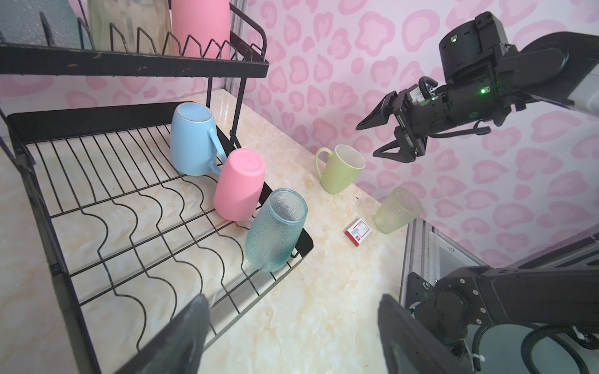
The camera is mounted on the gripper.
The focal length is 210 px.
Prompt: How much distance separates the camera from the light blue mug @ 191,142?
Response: Around 355 mm

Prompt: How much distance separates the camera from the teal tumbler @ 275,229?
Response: Around 279 mm

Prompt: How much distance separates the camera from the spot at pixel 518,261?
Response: Around 572 mm

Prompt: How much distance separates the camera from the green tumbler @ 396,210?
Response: Around 486 mm

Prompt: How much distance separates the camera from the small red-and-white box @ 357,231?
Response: Around 489 mm

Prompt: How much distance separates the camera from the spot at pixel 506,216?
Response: Around 541 mm

